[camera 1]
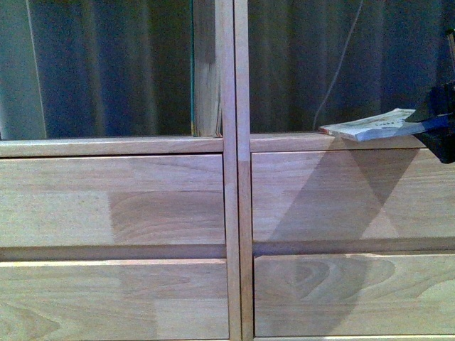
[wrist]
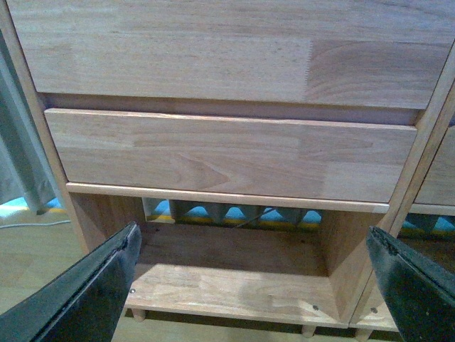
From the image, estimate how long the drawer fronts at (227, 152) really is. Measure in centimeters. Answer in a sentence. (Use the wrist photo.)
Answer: The longest measurement of the drawer fronts at (227, 152) is around 53.8 centimetres.
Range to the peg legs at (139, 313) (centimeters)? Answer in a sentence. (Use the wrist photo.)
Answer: The peg legs at (139, 313) has a depth from the camera of 73.8 centimetres.
